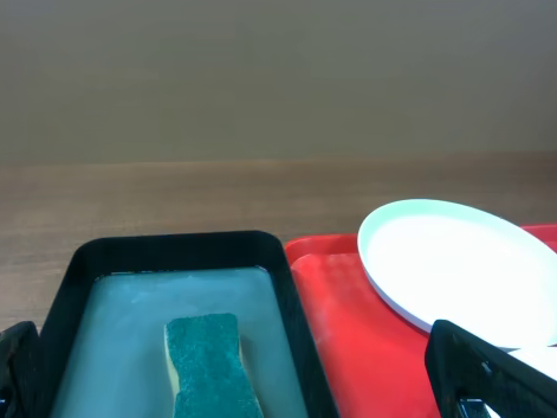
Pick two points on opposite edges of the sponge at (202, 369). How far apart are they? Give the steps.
Real size ≈ 4.8 cm
Edge pixels: (169, 373), (242, 365)
Size in pixels = √((242 − 169)² + (373 − 365)²) = 73 px
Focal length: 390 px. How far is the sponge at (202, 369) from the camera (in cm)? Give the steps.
Distance = focal length × real size / size in pixels = 390 × 4.8 / 73 = 25.6 cm
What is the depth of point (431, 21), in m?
0.55
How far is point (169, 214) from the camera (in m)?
0.47
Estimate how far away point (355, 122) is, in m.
0.61
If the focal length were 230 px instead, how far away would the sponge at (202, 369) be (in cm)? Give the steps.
Distance = focal length × real size / size in pixels = 230 × 4.8 / 73 = 15.1 cm
